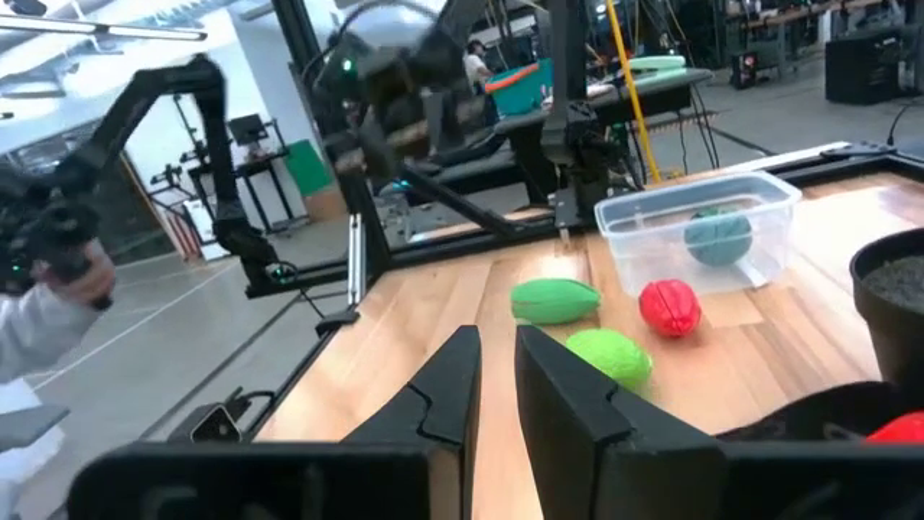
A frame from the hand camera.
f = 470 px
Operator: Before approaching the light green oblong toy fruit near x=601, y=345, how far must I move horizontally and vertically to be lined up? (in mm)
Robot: 97 to the right, then 127 down
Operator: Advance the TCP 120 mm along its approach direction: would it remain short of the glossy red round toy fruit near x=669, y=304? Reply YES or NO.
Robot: YES
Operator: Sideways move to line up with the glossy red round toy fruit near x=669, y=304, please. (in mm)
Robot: 167 to the right
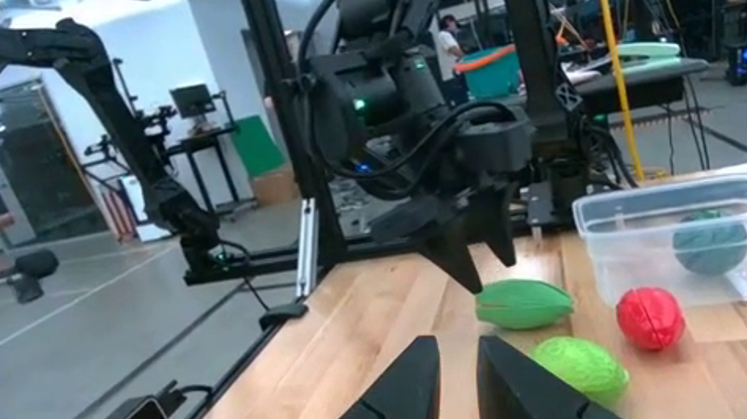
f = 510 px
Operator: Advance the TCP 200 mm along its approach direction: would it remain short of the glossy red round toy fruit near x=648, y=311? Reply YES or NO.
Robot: YES
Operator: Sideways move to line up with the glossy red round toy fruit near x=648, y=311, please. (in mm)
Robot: 169 to the right
